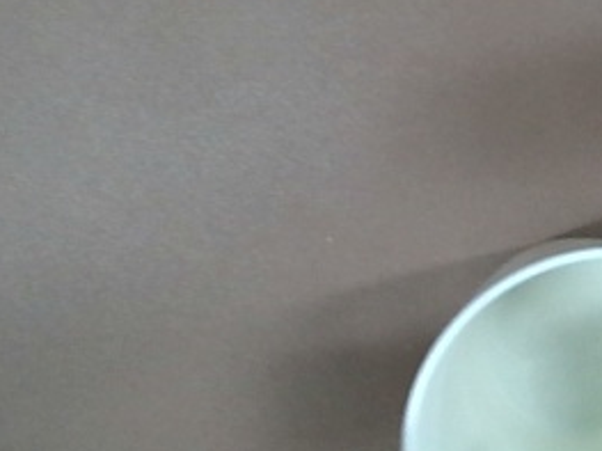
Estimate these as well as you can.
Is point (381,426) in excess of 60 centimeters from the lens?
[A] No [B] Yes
[A] No
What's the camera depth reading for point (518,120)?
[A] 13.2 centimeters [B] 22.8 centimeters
[B] 22.8 centimeters
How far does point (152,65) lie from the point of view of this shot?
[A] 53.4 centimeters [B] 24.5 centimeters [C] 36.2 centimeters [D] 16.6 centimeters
[B] 24.5 centimeters
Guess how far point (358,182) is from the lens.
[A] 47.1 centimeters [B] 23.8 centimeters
[B] 23.8 centimeters
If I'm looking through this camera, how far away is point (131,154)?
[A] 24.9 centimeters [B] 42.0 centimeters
[A] 24.9 centimeters
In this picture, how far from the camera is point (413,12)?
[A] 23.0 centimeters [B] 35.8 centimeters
[A] 23.0 centimeters
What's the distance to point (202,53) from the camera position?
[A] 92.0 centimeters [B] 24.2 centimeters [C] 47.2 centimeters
[B] 24.2 centimeters
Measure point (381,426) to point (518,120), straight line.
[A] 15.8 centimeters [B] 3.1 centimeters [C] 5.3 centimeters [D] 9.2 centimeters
[D] 9.2 centimeters
